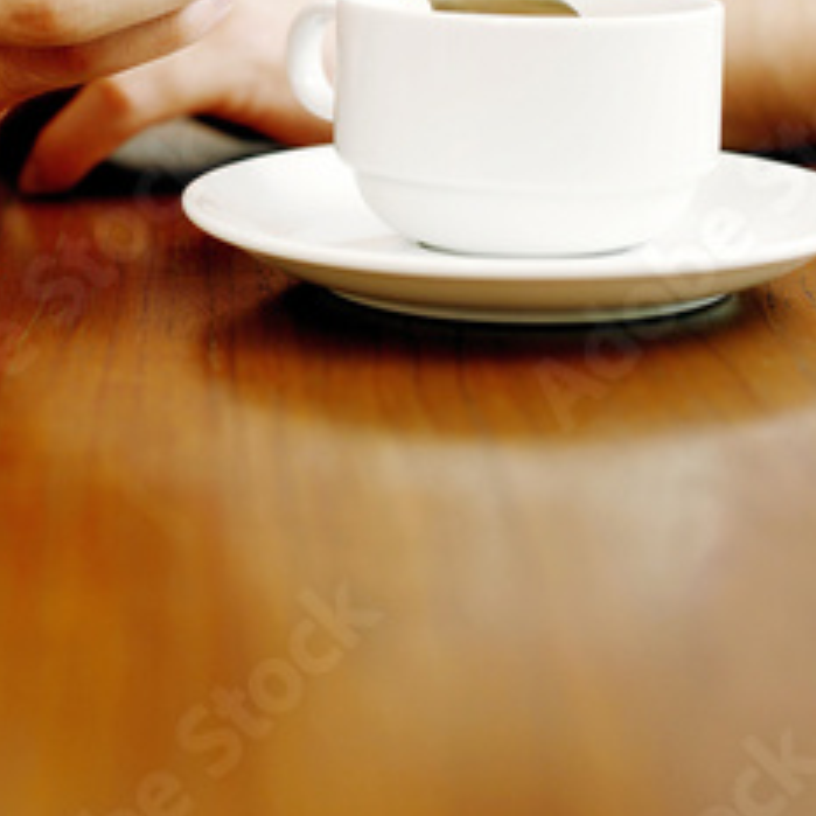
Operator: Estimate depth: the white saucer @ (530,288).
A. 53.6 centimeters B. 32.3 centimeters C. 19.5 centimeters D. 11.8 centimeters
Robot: A
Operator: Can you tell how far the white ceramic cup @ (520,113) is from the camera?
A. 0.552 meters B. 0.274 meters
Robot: A
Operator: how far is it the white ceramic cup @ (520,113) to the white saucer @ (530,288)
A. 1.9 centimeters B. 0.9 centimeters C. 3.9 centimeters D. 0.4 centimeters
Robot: C
